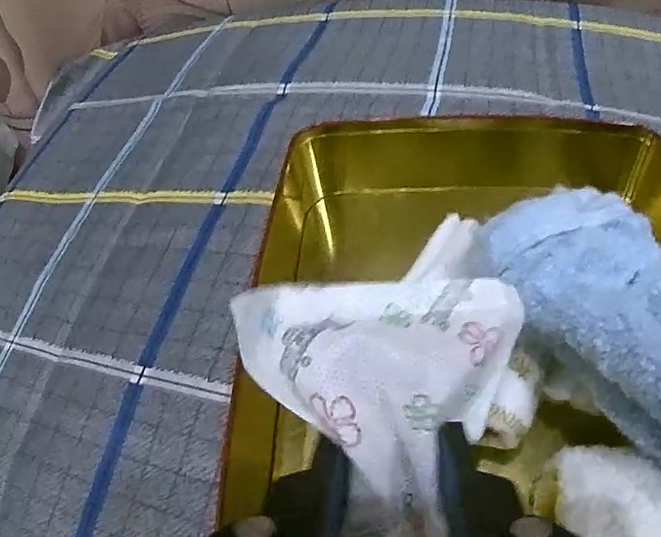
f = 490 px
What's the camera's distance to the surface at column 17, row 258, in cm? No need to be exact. 28 cm.
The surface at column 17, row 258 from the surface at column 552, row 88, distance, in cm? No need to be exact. The distance is about 38 cm.
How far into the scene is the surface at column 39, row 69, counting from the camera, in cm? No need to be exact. About 43 cm.
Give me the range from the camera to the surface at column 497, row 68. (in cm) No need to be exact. The camera is 31 cm from the surface at column 497, row 68.
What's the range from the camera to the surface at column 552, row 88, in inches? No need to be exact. I'd say 11 in.
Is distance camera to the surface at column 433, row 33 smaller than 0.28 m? no
